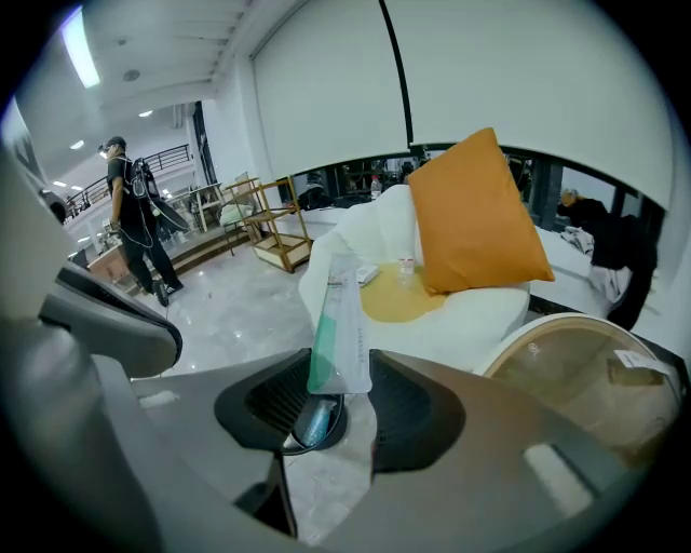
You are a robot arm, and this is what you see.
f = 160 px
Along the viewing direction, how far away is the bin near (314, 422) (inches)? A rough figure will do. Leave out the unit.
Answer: 15
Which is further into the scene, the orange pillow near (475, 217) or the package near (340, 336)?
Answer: orange pillow
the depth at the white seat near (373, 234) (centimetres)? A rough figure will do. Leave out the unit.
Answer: 78
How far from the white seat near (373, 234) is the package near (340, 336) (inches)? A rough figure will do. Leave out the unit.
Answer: 29
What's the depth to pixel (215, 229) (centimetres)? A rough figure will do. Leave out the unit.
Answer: 256
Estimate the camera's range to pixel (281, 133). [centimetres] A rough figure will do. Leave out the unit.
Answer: 141
